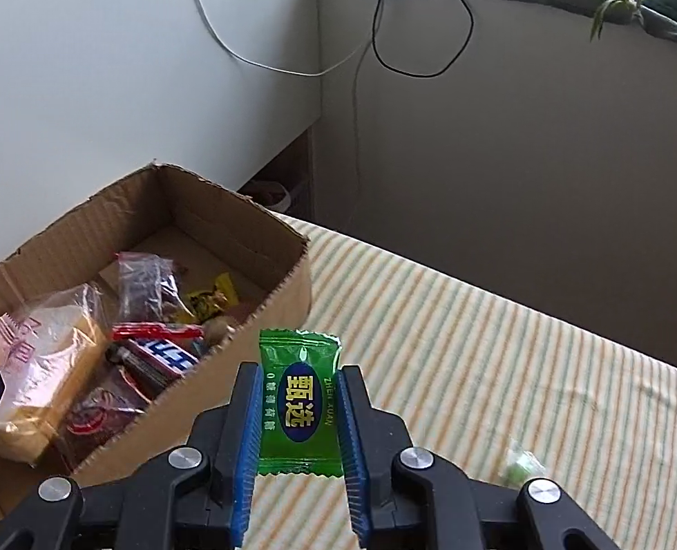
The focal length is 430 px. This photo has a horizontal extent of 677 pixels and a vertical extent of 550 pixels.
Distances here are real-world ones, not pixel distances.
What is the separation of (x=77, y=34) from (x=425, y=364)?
37.4 centimetres

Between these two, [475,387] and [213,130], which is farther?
[213,130]

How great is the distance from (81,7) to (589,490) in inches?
20.03

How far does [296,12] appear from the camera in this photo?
0.532 meters

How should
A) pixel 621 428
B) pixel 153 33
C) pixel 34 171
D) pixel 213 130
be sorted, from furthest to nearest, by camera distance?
pixel 213 130, pixel 153 33, pixel 34 171, pixel 621 428

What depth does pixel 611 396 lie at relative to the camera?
0.238 metres

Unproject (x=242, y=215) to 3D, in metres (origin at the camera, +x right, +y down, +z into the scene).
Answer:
(-0.062, -0.039, 0.271)

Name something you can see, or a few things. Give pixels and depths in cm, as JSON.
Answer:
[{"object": "green candy", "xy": [297, 400], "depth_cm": 11.7}]

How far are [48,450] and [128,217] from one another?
188 mm

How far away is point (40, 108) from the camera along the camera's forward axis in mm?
265

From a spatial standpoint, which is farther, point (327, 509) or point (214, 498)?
point (327, 509)

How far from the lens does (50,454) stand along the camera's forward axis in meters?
0.187

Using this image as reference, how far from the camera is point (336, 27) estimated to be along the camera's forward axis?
22.89 inches

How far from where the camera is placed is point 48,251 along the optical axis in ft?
0.835

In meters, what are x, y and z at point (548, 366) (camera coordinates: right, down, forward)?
(0.141, 0.061, 0.256)

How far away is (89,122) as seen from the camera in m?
0.319

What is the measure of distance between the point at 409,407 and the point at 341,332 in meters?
0.066

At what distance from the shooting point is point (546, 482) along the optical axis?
0.229ft
